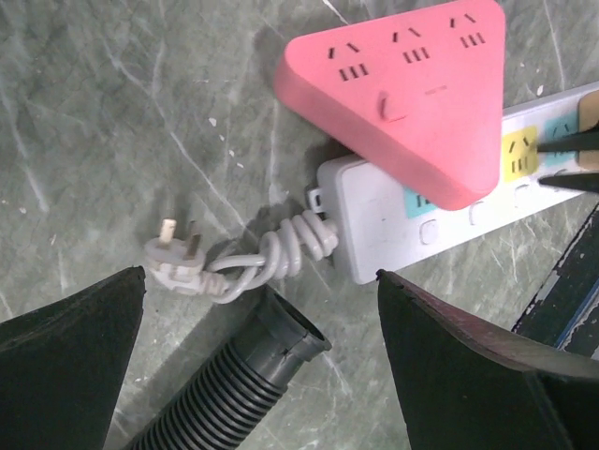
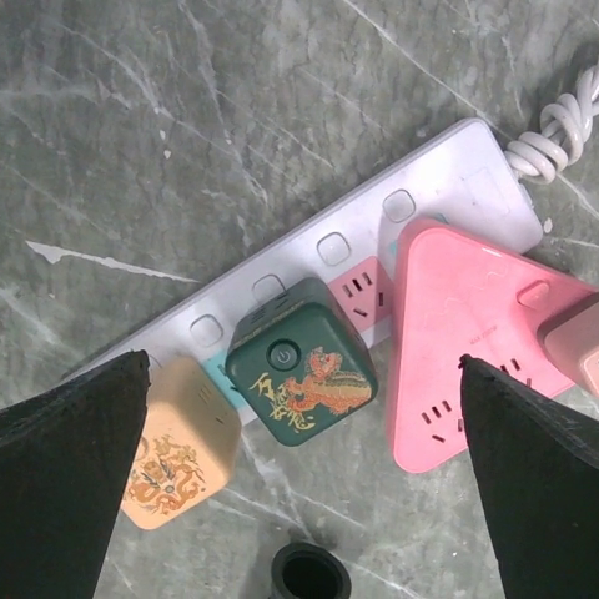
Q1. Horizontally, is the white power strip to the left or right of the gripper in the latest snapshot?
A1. right

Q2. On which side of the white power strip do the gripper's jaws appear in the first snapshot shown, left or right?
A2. left

